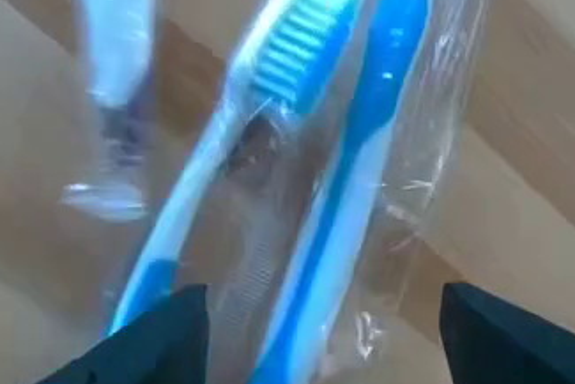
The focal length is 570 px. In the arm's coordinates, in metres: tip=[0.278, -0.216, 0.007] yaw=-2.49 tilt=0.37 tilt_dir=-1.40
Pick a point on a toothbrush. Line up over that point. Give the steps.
Toothbrush: at (322, 266)
Going straight down, the gripper lands at: (335, 302)
Gap right in the image ≈ -0.004 m
Gap up in the image ≈ 0.008 m
Image right, in the arm's axes = (cos(yaw), sin(yaw)) = (cos(-2.49), sin(-2.49)) = (-0.795, -0.606)
Image up, in the arm's axes = (-sin(yaw), cos(yaw)) = (0.606, -0.795)
Move = gap right · image right + gap up · image up = -0.004 · (-0.795, -0.606) + 0.008 · (0.606, -0.795) = (0.008, -0.004) m
New position = tip + move = (0.278, -0.216) + (0.008, -0.004) = (0.286, -0.220) m
Length of the move = √(0.008² + (-0.004)²) = 0.009 m
Lined up to begin with (within 0.02 m)? 0.009 < 0.02, so yes
